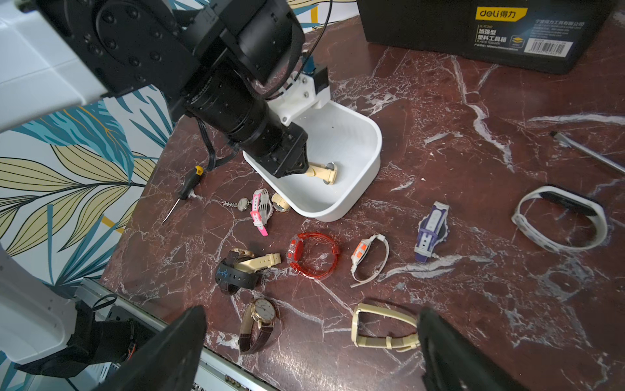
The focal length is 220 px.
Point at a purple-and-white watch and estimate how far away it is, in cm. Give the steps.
Location: (433, 225)
Edges: (428, 258), (438, 202)
Span in pixels = sqrt((438 - 428)^2 + (258 - 202)^2) = 57 px
True span ≈ 6.5 cm
Depth = focal length * true span / span in pixels = 220 * 6.5 / 57 = 25.1 cm
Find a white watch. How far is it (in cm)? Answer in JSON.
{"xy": [550, 193], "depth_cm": 24.0}
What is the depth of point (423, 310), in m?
0.094
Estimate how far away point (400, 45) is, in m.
0.424
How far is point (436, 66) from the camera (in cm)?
37.8
